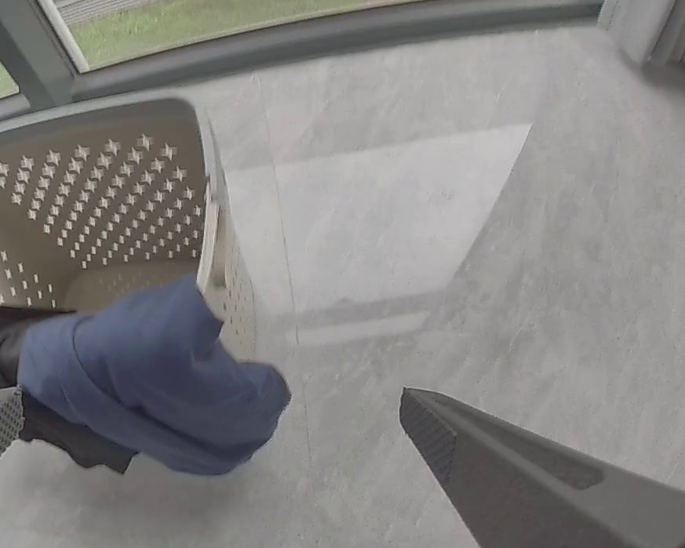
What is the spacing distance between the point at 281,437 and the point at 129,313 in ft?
1.216

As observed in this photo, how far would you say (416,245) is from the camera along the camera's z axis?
0.670 metres

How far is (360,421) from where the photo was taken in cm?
56.0

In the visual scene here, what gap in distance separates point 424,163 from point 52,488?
0.807m

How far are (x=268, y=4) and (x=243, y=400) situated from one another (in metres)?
0.859

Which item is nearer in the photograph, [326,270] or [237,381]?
[237,381]

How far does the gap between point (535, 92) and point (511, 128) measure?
0.132m

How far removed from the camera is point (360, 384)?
581 millimetres

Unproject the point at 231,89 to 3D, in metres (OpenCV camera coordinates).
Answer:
(-0.231, -0.408, 0.822)

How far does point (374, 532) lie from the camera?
19.81 inches

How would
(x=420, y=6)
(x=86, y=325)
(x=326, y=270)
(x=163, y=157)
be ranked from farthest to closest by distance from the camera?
(x=420, y=6), (x=326, y=270), (x=163, y=157), (x=86, y=325)

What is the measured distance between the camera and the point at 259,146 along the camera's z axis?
29.54 inches

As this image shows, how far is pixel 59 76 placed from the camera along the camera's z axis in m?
0.706

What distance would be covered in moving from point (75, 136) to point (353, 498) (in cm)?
55.4

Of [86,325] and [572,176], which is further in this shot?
[572,176]

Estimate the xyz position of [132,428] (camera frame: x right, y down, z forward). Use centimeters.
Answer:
(-14.3, 11.9, 26.8)

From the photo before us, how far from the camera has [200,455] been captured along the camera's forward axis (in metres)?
0.337

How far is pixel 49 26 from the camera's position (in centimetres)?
64.0

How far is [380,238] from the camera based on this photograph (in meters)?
0.674

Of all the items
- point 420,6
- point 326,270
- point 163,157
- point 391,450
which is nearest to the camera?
point 163,157

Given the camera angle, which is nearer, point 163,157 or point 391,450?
point 163,157

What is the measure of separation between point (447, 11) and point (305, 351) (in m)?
0.835

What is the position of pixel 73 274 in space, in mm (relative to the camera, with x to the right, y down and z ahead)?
(-445, 16, 591)
